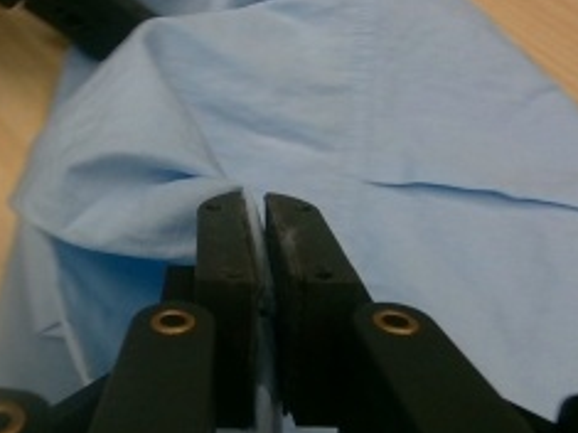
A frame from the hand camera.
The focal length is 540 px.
(1) I'm trying to tell which is farther from the camera, the surface at <458, 107> or the surface at <480, 269>. Format: JSON
Solution: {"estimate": "surface at <458, 107>"}
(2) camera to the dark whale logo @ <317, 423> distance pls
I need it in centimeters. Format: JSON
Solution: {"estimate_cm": null}
(3) I'd like the distance from the camera to the surface at <237, 124>. I need it in centimeters. Format: JSON
Solution: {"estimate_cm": 17.0}
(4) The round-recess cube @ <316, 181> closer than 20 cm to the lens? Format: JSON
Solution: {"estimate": null}
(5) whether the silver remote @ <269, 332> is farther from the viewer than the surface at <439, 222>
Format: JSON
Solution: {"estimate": null}
(6) Looking at this photo, is the surface at <404, 266> farther from the camera than the cloth @ <202, 170>? Format: JSON
Solution: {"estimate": true}
